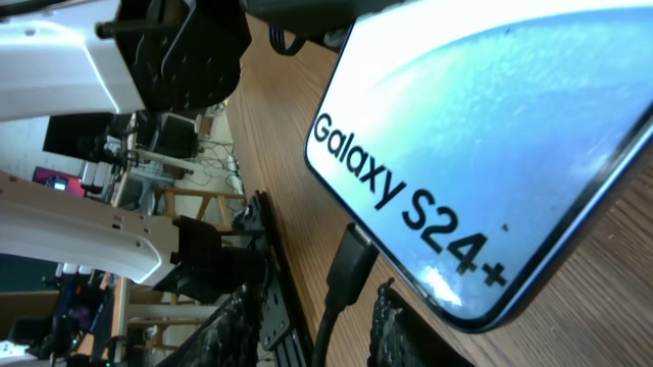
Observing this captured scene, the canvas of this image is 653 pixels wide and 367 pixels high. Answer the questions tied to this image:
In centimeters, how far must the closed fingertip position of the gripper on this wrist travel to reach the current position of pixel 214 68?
16.3

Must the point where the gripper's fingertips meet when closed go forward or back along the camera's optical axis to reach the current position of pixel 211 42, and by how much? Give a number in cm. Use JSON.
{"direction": "forward", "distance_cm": 9.7}

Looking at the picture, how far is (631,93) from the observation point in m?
0.044

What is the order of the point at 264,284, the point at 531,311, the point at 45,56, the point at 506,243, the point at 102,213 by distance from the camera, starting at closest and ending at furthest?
the point at 506,243
the point at 45,56
the point at 531,311
the point at 102,213
the point at 264,284

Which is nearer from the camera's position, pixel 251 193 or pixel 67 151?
pixel 251 193

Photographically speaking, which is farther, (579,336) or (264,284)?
(264,284)

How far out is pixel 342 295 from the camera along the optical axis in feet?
0.305

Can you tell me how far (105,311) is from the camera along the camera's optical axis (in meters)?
1.632

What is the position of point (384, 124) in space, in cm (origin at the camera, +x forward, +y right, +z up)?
(8.1, 1.5, 1.4)

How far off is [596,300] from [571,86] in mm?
225

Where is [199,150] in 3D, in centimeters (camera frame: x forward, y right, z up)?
(347.2, -130.3, 33.0)

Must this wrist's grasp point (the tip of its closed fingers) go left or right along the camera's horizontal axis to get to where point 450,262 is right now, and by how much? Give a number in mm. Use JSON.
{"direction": "right", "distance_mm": 24}

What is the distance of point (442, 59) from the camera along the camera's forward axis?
0.069m

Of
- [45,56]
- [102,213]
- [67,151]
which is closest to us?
[45,56]

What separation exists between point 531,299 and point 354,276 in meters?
0.043

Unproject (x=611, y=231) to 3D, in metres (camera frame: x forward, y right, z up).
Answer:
(0.209, 0.184, -0.032)

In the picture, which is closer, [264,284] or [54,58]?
[54,58]

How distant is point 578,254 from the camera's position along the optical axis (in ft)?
0.720

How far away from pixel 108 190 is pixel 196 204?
65.8cm

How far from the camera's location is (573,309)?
0.702 feet

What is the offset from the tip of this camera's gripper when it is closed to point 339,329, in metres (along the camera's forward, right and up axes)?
(0.276, 0.018, -0.132)

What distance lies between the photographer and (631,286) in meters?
0.196

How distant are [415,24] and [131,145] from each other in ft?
9.883

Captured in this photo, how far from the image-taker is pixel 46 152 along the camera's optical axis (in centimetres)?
273.9

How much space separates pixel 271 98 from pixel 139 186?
97.65 inches

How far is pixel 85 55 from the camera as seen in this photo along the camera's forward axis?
0.613 ft

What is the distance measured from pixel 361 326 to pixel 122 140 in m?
2.869
